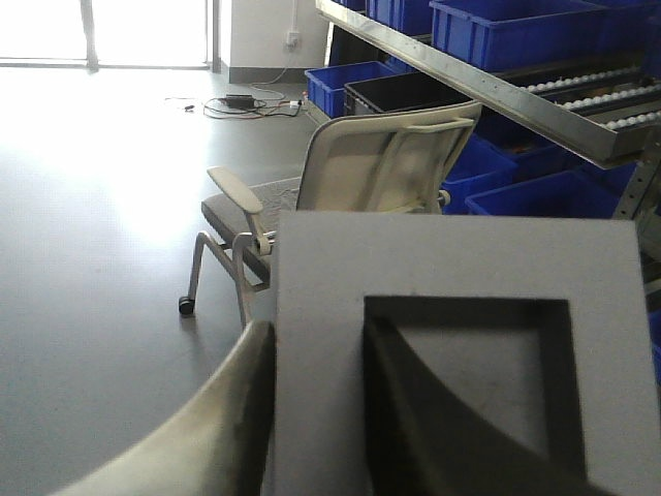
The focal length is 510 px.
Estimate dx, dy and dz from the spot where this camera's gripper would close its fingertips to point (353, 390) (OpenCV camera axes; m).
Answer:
(0.008, 0.009, 0.001)

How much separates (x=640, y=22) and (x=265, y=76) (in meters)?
2.43

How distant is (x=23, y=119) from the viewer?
2.71 metres

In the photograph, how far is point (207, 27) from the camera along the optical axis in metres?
3.57

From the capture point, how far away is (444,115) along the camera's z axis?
0.95 meters

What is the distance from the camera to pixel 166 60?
3650mm

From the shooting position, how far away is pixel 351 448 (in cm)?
11.9

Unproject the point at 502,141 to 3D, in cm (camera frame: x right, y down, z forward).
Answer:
(78.1, -36.6, 215.7)

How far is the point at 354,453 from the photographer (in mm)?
118

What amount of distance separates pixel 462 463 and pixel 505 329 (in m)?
0.08

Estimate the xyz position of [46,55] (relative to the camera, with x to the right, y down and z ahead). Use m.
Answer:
(-1.805, -1.155, 3.433)

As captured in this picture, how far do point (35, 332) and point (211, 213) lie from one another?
2.182 feet

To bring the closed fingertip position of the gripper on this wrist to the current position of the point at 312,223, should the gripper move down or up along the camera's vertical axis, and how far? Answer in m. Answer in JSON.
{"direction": "up", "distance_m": 0.031}

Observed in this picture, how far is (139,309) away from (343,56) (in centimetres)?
210.0

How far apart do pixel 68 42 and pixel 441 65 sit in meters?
2.75

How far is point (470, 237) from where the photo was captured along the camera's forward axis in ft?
0.44

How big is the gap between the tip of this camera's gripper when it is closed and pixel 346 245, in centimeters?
2.8

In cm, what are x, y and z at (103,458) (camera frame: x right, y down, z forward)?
(-50.0, 54.0, 120.6)

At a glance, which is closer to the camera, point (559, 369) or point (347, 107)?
point (559, 369)

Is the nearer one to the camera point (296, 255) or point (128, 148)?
point (296, 255)

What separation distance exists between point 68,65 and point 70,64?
1.5 centimetres

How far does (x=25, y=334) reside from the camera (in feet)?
4.90

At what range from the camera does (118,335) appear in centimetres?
152.6

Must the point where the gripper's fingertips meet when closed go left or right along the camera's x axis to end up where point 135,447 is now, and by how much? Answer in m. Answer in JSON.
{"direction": "left", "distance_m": 0.024}

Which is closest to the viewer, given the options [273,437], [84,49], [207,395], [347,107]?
[207,395]

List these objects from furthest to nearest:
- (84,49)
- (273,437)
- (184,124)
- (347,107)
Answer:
(84,49) → (184,124) → (347,107) → (273,437)

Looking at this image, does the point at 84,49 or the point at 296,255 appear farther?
the point at 84,49
